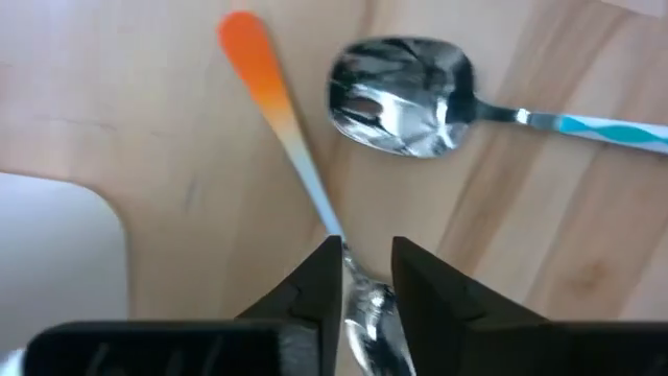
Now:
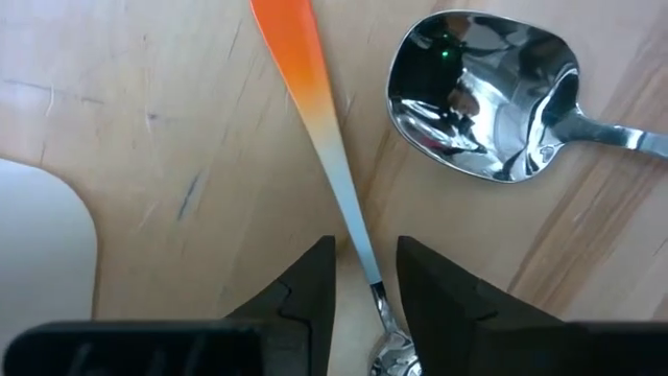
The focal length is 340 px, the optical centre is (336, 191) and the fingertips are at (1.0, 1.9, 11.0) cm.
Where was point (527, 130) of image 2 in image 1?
[435, 118]
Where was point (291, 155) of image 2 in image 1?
[266, 154]
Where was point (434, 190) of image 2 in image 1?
[378, 171]
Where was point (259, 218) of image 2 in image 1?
[248, 206]
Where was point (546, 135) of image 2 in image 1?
[451, 120]
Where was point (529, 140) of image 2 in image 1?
[439, 126]
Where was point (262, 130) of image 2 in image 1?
[241, 137]
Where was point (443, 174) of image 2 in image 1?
[382, 158]
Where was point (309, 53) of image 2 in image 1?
[269, 76]
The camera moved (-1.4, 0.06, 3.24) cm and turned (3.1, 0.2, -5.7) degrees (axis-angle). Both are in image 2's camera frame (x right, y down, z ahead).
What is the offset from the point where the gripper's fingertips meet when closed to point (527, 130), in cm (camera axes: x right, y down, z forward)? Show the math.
Same point in image 1: (435, 118)
Lens distortion: small
Without the rotation = (435, 118) rotated by (-3.1, -0.2, 5.7) degrees = (439, 147)
Parallax in x = 439 - 527 = -88 px
Pixels from centre = 439 - 336 = 103 px
Depth = (focal length * move right - pixels from centre * move ahead) / parallax = (340 * (-1.4) - 103 * 3.24) / (-88) = (-476 - 333.72) / (-88) = -809.72 / (-88) = 9.2 cm
Right of the camera = (x - centre x) * depth / focal length = (527 - 336) * 9.2 / 340 = 5.2 cm
Down from the camera = (y - centre y) * depth / focal length = (130 - 191) * 9.2 / 340 = -1.7 cm
From the fingertips = (right, down, depth) - fingertips = (5.2, -1.7, 9.2) - (1.0, 1.9, 11.0) = (4.2, -3.6, -1.8) cm
Between the fingers? no
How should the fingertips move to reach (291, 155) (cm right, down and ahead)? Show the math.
Same point in image 1: (266, 154)
Lens distortion: small
Without the rotation = (266, 154) rotated by (-3.1, -0.2, 5.7) degrees = (268, 166)
Parallax in x = 268 - 291 = -23 px
Pixels from centre = 268 - 336 = -68 px
Depth = (focal length * move right - pixels from centre * move ahead) / parallax = (340 * (-1.4) - (-68) * 3.24) / (-23) = (-476 - (-220.32)) / (-23) = -255.68 / (-23) = 11.1 cm
Right of the camera = (x - centre x) * depth / focal length = (291 - 336) * 11.1 / 340 = -1.5 cm
Down from the camera = (y - centre y) * depth / focal length = (155 - 191) * 11.1 / 340 = -1.2 cm
From the fingertips = (right, down, depth) - fingertips = (-1.5, -1.2, 11.1) - (1.0, 1.9, 11.0) = (-2.5, -3.1, 0.1) cm
Between the fingers? no
